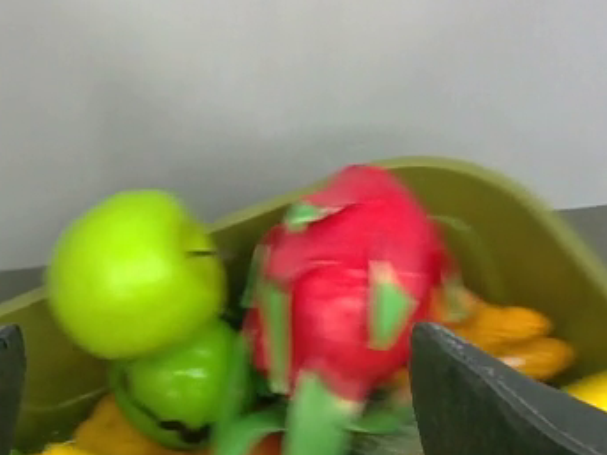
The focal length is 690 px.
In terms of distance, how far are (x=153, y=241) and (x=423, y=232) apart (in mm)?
129

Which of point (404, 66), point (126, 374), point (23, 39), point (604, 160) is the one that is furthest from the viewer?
point (604, 160)

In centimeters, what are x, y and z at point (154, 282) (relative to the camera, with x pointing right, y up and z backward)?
(-6.9, -2.5, -31.4)

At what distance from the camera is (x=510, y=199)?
1.263 feet

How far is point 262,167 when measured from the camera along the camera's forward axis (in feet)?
1.634

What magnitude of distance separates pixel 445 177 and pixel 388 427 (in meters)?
0.149

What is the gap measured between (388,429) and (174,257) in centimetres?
12.6

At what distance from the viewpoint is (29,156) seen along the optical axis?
1.493ft

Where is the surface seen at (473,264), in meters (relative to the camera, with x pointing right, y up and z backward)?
(0.100, -0.023, -0.430)

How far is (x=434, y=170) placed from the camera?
39.7 centimetres

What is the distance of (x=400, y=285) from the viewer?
0.315 meters

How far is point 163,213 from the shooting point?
33.2 cm

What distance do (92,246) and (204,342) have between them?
7.5 cm

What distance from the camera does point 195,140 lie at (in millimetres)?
467

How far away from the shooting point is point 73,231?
1.083ft

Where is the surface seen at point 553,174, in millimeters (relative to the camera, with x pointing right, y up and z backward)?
(184, 39, -547)

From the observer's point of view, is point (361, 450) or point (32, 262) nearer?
point (361, 450)

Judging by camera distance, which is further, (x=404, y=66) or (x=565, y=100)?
(x=565, y=100)

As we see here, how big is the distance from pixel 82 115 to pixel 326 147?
168mm

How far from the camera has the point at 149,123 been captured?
44.7 centimetres

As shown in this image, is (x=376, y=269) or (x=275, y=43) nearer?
(x=376, y=269)

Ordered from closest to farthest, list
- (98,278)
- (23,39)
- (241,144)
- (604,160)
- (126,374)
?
(98,278), (126,374), (23,39), (241,144), (604,160)

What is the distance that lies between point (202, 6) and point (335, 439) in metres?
0.240
